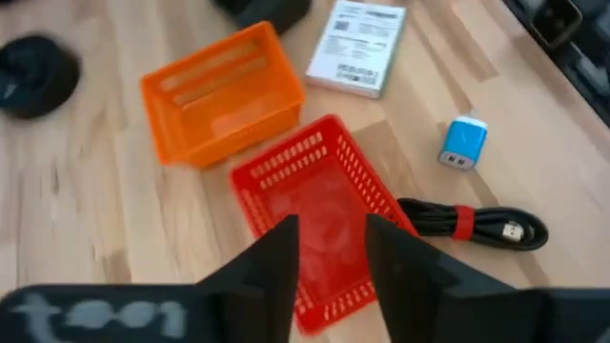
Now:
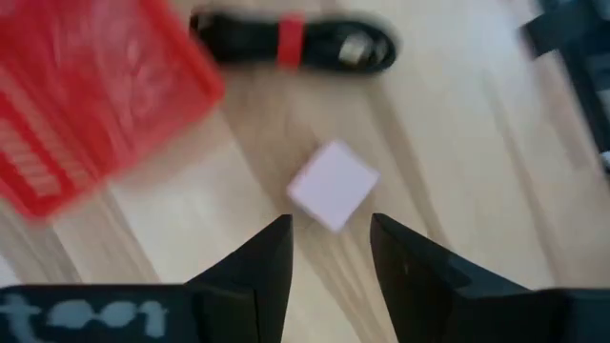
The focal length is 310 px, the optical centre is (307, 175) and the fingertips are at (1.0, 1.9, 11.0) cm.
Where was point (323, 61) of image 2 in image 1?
[489, 237]
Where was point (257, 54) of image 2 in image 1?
[435, 231]
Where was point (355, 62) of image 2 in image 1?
[516, 239]
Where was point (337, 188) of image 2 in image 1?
out of view
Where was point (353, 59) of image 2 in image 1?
[514, 237]
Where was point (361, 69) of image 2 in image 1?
[518, 244]
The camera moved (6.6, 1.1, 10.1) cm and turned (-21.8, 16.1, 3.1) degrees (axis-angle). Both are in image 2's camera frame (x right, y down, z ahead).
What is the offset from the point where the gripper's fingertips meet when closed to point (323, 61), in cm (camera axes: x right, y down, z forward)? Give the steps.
In image 1: (489, 237)
Lens distortion: small
With the camera's turn undone = (489, 237) rotated by (21.8, -16.1, -3.1) degrees = (385, 110)
Shift in x = 385 - 323 = 62 px
Pixels from centre = 385 - 307 = 78 px
Depth = (focal length * move right - pixels from centre * move ahead) / shift = (310 * 6.6 - 78 * 10.1) / 62 = (2046 - 787.8) / 62 = 1258.2 / 62 = 20.3 cm
Right of the camera = (x - centre x) * depth / focal length = (323 - 307) * 20.3 / 310 = 1.0 cm
Down from the camera = (y - centre y) * depth / focal length = (61 - 175) * 20.3 / 310 = -7.5 cm
Offset = (right, down, depth) - fingertips = (1.0, -7.5, 20.3) - (1.0, 1.9, 11.0) = (0.0, -9.4, 9.3) cm
If I closed now, would that point be between the fingertips? no
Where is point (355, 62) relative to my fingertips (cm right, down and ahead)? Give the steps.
In image 1: (516, 239)
Lens distortion: small
With the camera's turn undone = (516, 239) rotated by (21.8, -16.1, -3.1) degrees = (406, 111)
Shift in x = 406 - 355 = 51 px
Pixels from centre = 406 - 307 = 99 px
Depth = (focal length * move right - pixels from centre * move ahead) / shift = (310 * 6.6 - 99 * 10.1) / 51 = (2046 - 999.9) / 51 = 1046.1 / 51 = 20.5 cm
Right of the camera = (x - centre x) * depth / focal length = (355 - 307) * 20.5 / 310 = 3.2 cm
Down from the camera = (y - centre y) * depth / focal length = (62 - 175) * 20.5 / 310 = -7.5 cm
Offset = (right, down, depth) - fingertips = (3.2, -7.5, 20.5) - (1.0, 1.9, 11.0) = (2.2, -9.4, 9.5) cm
If I closed now, would that point be between the fingertips? no
